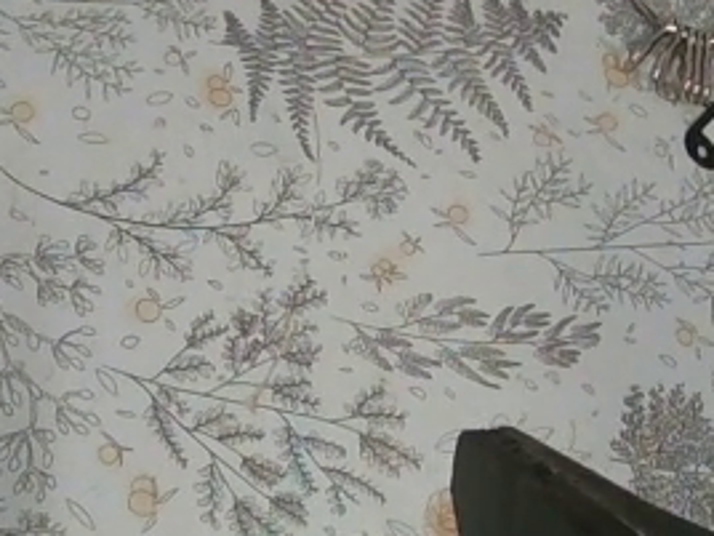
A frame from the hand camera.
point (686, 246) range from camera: 46.7cm.
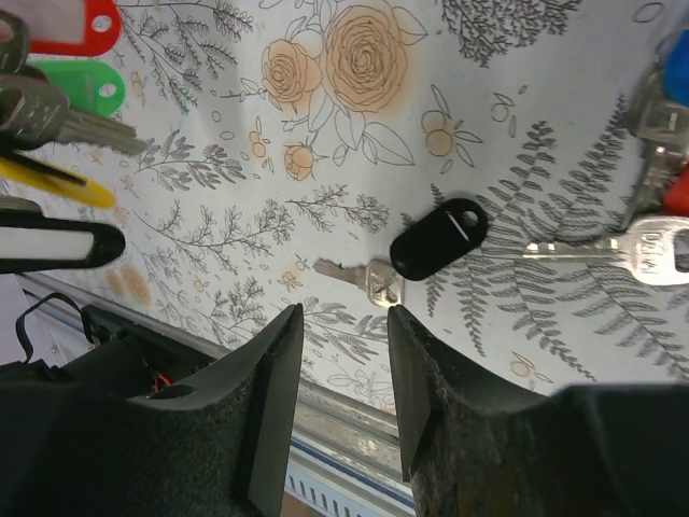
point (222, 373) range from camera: 8.8cm.
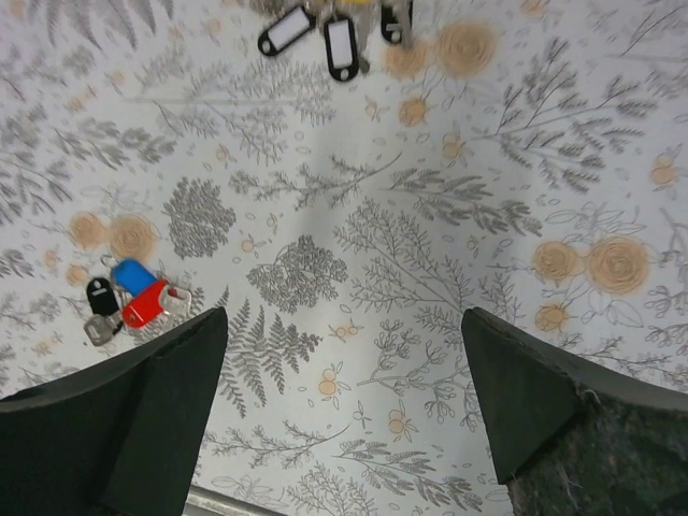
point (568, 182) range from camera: 28.5cm.
